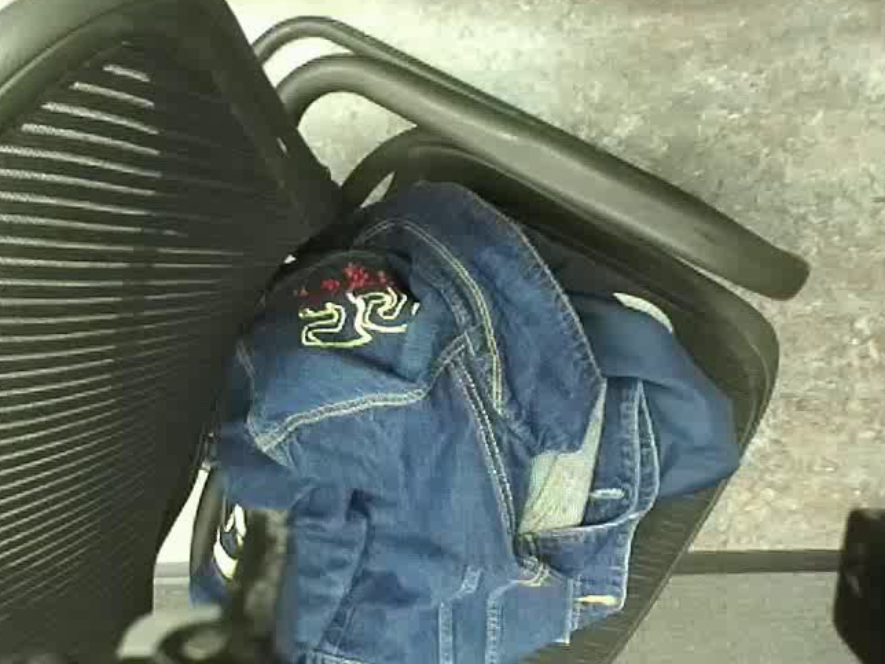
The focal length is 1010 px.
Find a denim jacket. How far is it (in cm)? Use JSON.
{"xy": [415, 395], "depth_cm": 67.4}
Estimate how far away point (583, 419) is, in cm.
70.7
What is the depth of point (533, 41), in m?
1.202
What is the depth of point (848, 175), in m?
1.226
